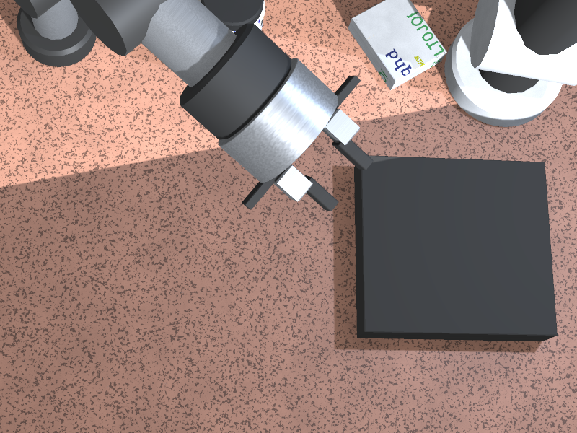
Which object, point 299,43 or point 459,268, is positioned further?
point 299,43

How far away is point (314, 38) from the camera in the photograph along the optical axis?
1065 mm

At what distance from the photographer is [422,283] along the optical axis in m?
0.959

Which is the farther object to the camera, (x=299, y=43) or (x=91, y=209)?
(x=299, y=43)

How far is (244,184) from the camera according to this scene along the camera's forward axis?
101.2 centimetres

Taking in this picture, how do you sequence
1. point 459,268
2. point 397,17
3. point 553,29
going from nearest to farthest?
point 553,29
point 459,268
point 397,17

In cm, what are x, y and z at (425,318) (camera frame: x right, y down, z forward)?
(13.4, 10.0, 95.0)

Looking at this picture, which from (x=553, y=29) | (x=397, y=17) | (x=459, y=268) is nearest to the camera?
(x=553, y=29)

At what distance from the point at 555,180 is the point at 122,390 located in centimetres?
51.0

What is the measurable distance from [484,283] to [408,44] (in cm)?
27.3

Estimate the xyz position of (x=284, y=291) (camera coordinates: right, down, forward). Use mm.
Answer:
(-4, 76, 986)

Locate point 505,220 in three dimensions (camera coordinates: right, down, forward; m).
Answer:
(0.221, 0.004, 0.987)

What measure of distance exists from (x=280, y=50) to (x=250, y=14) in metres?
0.289

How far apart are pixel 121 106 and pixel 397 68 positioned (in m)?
0.296

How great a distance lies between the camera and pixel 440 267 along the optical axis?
966 millimetres

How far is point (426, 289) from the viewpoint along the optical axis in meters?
0.958

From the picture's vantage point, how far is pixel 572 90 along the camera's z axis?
108.3 cm

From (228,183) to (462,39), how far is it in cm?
29.9

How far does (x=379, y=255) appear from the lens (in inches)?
37.88

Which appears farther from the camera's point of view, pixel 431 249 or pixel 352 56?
pixel 352 56

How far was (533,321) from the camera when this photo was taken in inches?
37.85

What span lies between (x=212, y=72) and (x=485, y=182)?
0.459 m

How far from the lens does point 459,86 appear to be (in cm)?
103.4
